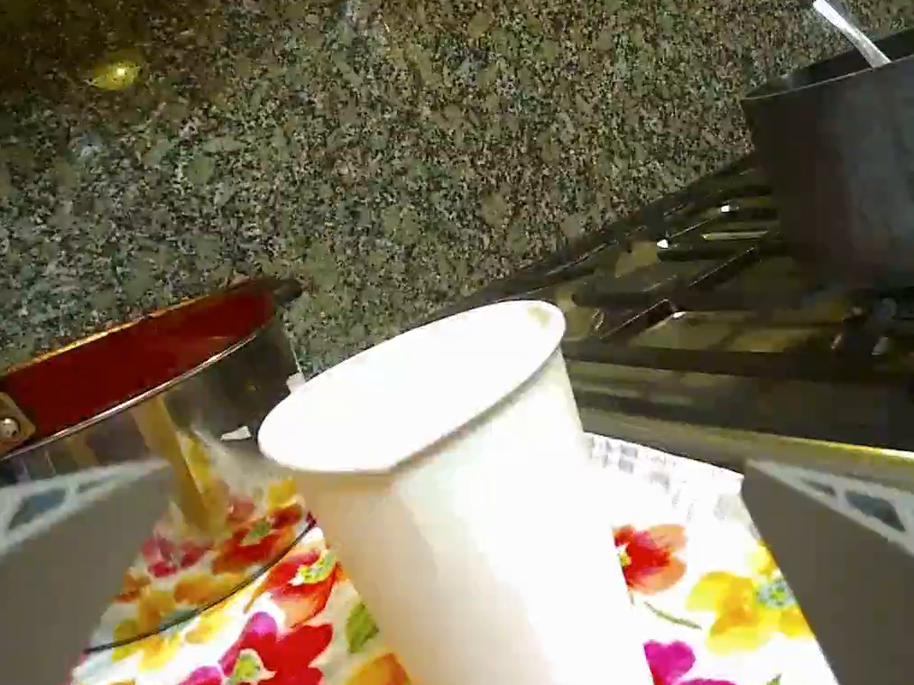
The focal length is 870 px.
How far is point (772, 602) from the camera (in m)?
0.248
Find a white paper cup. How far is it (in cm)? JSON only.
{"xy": [473, 536], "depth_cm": 18.9}
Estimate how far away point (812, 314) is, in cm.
42.1
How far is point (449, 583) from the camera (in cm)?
19.3
